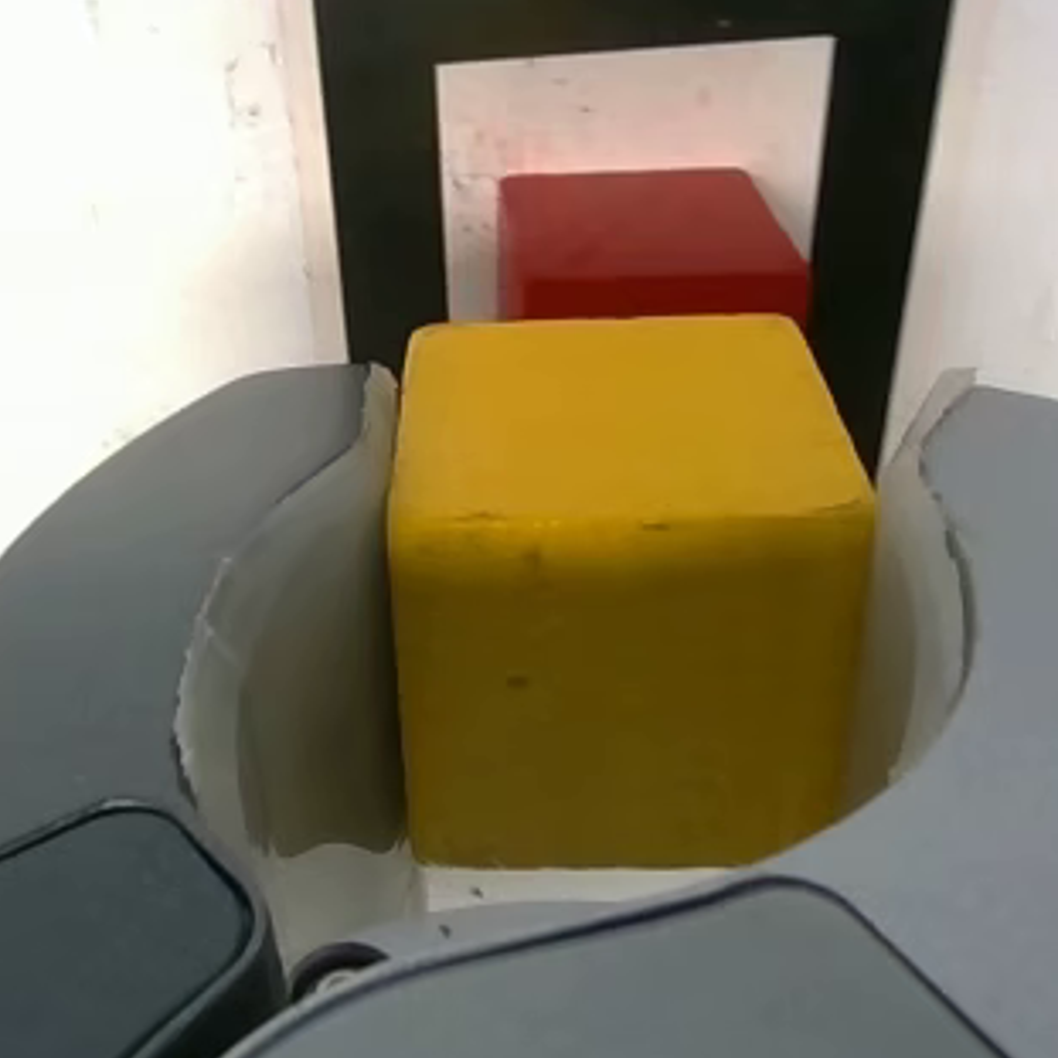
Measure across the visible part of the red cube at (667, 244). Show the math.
Physical size ≈ 4.2 cm
Opposite edges: (500, 240), (792, 247)
Apparent size = √((792 − 500)² + (247 − 240)²) = 292 px
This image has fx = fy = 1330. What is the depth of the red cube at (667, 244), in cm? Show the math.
Distance = focal length × physical size ÷ apparent size = 1330 × 4.2 ÷ 292 = 19.1 cm
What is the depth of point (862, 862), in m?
0.063
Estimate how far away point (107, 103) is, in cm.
20.9
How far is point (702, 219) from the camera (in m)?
0.200
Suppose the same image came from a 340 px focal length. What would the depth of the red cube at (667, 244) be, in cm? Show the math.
Distance = focal length × physical size ÷ apparent size = 340 × 4.2 ÷ 292 = 4.9 cm
